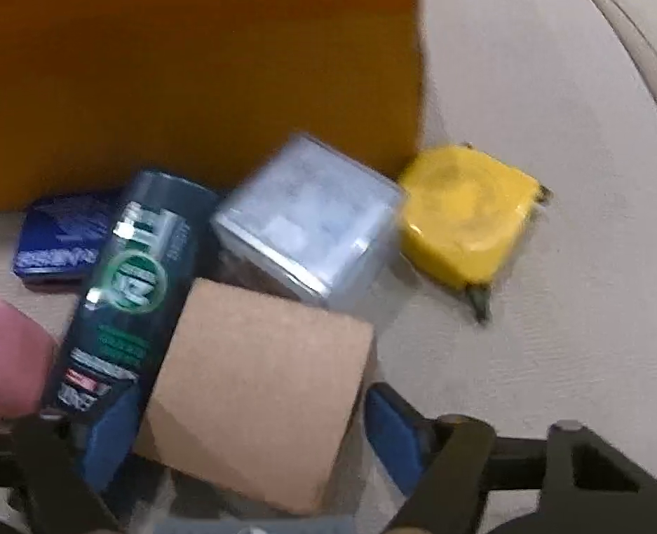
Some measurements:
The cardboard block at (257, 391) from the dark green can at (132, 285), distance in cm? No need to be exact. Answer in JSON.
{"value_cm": 5}

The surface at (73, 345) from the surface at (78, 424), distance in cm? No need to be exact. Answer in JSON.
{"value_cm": 5}

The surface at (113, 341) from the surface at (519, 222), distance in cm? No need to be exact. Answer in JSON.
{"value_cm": 14}

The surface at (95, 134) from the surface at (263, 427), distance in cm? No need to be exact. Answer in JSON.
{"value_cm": 13}

